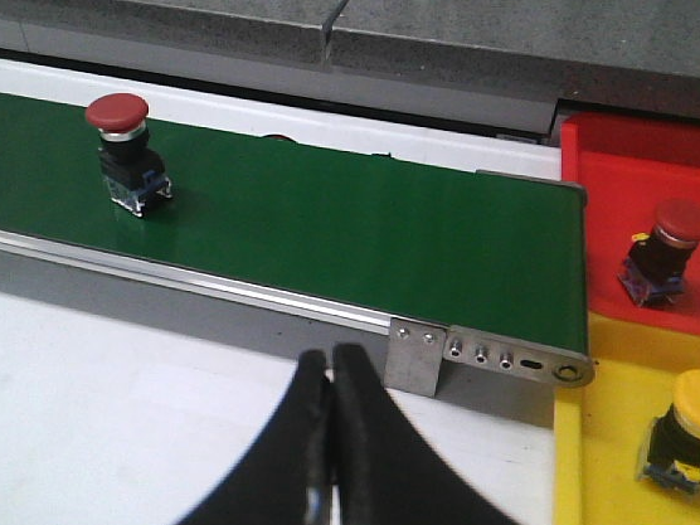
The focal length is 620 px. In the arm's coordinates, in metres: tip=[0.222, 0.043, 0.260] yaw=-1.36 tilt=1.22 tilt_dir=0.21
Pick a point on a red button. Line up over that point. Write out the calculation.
Red button: pixel (118, 112)
Going straight down, the gripper lands: below the image
Gap right in the image ≈ -0.134 m
Gap up in the image ≈ 0.275 m
Image right, in the arm's axes = (cos(yaw), sin(yaw)) = (cos(-1.36), sin(-1.36)) = (0.209, -0.978)
Image up, in the arm's axes = (-sin(yaw), cos(yaw)) = (0.978, 0.209)
Move = gap right × image right + gap up × image up = -0.134 × (0.209, -0.978) + 0.275 × (0.978, 0.209) = (0.241, 0.189) m
New position = tip + move = (0.222, 0.043) + (0.241, 0.189) = (0.463, 0.232) m
Distance to move = √(0.241² + 0.189²) = 0.306 m
Lined up before the move (within 0.02 m)? 0.306 ≥ 0.02, so no
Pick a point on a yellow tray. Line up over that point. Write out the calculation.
Yellow tray: pixel (602, 506)
Going straight down, the gripper lands: below the image
Gap right in the image ≈ 0.141 m
Gap up in the image ≈ 0.092 m
Image right, in the arm's axes = (cos(yaw), sin(yaw)) = (cos(-1.36), sin(-1.36)) = (0.209, -0.978)
Image up, in the arm's axes = (-sin(yaw), cos(yaw)) = (0.978, 0.209)
Move = gap right × image right + gap up × image up = 0.141 × (0.209, -0.978) + 0.092 × (0.978, 0.209) = (0.119, -0.119) m
New position = tip + move = (0.222, 0.043) + (0.119, -0.119) = (0.341, -0.076) m
Distance to move = √(0.119² + (-0.119)²) = 0.168 m
Lined up before the move (within 0.02 m)? 0.168 ≥ 0.02, so no
